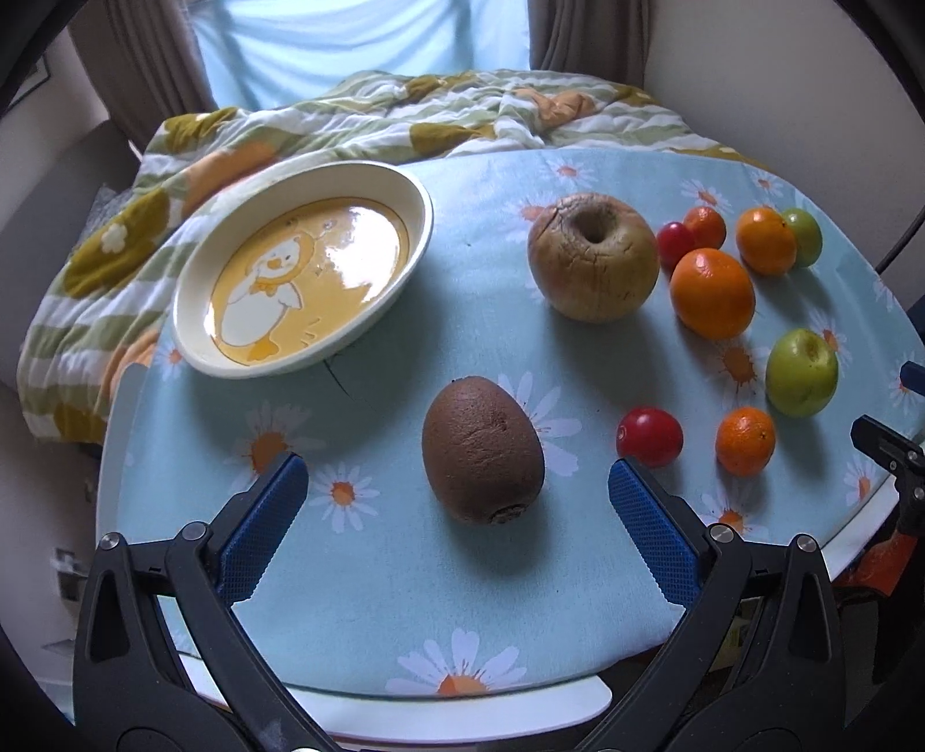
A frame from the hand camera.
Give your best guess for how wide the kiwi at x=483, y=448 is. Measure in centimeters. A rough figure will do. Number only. 5
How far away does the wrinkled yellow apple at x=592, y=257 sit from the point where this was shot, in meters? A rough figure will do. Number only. 0.15
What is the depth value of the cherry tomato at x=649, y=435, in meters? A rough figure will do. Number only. 0.14
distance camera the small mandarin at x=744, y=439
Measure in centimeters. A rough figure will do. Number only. 13
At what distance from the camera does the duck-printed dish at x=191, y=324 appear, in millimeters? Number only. 195
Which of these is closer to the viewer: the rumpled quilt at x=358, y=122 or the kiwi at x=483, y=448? kiwi
